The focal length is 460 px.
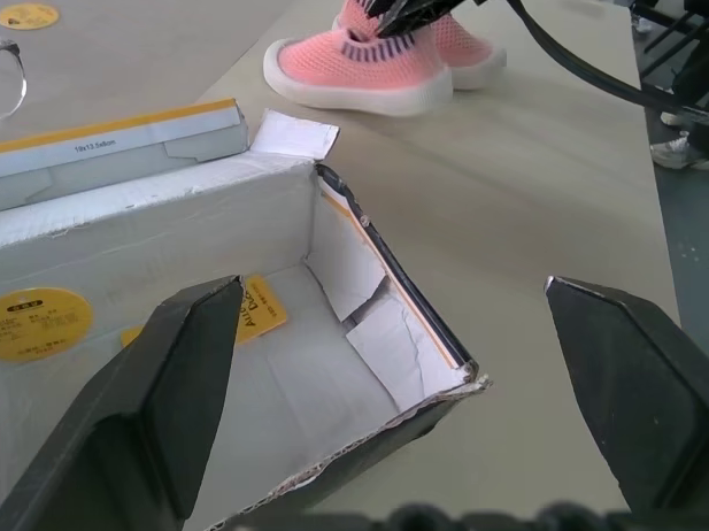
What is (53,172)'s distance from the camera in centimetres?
20.7

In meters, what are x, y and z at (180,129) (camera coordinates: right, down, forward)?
(-0.088, -0.069, 0.231)

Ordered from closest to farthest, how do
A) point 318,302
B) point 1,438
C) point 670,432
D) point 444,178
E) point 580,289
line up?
point 670,432, point 580,289, point 1,438, point 318,302, point 444,178

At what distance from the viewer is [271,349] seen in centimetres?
21.6

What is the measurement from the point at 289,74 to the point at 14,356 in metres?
0.253

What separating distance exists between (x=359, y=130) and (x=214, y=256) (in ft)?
0.540

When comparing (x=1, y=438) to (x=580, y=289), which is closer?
(x=580, y=289)

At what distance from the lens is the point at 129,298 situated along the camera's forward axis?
199 mm

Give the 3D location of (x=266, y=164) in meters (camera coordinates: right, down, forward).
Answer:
(-0.040, -0.046, 0.206)

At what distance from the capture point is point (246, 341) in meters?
0.216

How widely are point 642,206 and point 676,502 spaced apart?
32.9 cm

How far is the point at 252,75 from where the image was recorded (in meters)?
0.346

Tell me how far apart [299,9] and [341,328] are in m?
0.327

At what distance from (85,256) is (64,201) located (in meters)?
0.036

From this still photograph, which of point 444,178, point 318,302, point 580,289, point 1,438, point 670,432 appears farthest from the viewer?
point 444,178

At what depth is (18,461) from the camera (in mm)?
169

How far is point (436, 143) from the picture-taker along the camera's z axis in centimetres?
33.4

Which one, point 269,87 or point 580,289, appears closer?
point 580,289

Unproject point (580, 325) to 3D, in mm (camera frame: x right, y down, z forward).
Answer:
(45, 12, 89)

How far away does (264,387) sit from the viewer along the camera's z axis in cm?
20.5

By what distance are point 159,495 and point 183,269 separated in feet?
0.492

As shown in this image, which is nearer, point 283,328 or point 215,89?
point 283,328

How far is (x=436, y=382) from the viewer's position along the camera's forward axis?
165mm
